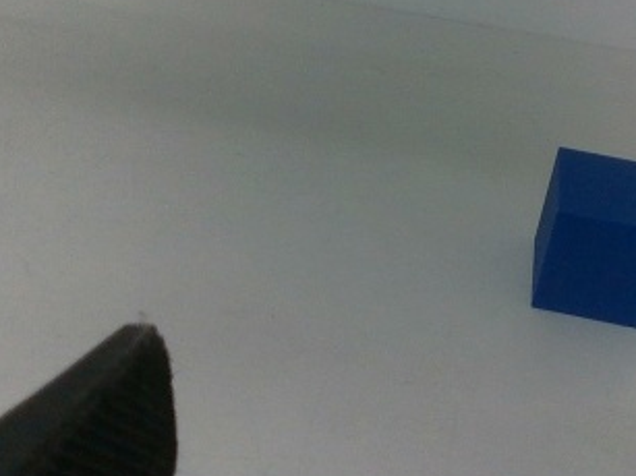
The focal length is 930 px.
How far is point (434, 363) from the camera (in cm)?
35.0
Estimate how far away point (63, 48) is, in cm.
52.0
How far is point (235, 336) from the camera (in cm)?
34.7
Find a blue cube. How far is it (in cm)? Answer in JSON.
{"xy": [610, 236], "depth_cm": 35.8}
